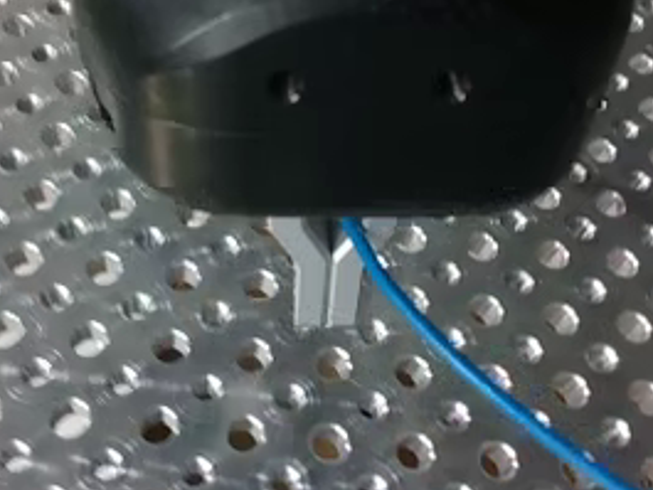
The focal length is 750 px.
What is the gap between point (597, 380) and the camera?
0.644 feet

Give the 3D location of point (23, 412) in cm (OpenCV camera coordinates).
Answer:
(-6.9, 3.8, 16.6)

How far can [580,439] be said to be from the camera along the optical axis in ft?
0.614

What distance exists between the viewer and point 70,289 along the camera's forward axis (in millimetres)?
184

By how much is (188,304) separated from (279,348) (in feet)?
0.084

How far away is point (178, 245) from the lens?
0.642 feet

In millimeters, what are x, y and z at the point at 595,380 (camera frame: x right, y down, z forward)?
(68, 35, 196)

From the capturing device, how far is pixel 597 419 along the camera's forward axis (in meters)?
0.190

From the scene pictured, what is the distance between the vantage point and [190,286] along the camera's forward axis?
0.195 meters

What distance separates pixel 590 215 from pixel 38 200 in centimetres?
15.6

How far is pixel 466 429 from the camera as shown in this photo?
0.602 feet

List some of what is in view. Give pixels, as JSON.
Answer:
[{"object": "blue cable", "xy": [481, 385]}]

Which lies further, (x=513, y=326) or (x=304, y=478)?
(x=513, y=326)

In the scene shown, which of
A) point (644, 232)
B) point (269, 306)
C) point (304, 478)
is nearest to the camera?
point (304, 478)

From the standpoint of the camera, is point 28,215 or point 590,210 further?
point 590,210

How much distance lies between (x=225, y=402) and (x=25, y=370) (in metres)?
0.048

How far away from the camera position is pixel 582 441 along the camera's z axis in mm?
187
